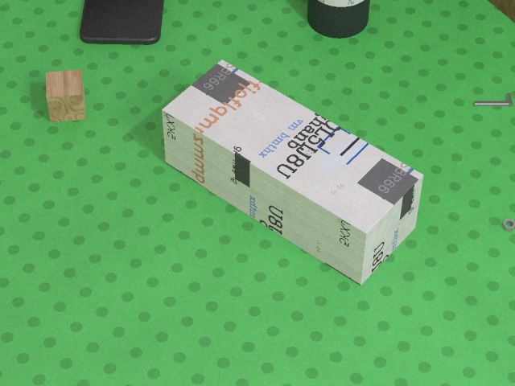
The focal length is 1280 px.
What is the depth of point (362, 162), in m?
1.04
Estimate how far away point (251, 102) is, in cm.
108.0
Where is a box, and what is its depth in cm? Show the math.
Pixel: (292, 170)
Edges: (178, 96), (405, 238)
Apparent size = √((405 - 178)² + (238 - 96)²) = 268 px
Real size ≈ 22.5 cm
Distance from the camera = focal length · real size / apparent size = 1280 · 22.5 / 268 = 107.5 cm
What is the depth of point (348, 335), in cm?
101.0
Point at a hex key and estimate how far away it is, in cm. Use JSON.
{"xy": [496, 103], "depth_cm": 117.2}
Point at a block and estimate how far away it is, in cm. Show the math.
Pixel: (65, 96)
Edges: (63, 70), (67, 120)
Apparent size = √((67 - 63)² + (120 - 70)²) = 50 px
Real size ≈ 4.5 cm
Distance from the camera = focal length · real size / apparent size = 1280 · 4.5 / 50 = 115.2 cm
